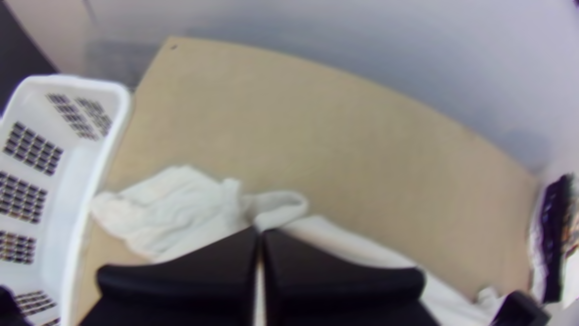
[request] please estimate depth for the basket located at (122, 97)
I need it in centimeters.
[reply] 28
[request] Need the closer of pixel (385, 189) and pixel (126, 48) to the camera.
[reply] pixel (385, 189)
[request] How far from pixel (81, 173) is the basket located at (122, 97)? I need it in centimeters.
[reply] 37
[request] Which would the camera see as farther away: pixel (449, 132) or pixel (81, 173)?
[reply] pixel (81, 173)
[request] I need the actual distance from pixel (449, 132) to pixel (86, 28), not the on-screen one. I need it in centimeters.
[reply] 98
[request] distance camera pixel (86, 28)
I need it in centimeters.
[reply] 44
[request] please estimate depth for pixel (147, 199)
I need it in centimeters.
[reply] 25
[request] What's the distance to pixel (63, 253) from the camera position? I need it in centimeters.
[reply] 38
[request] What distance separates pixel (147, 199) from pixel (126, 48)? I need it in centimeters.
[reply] 57
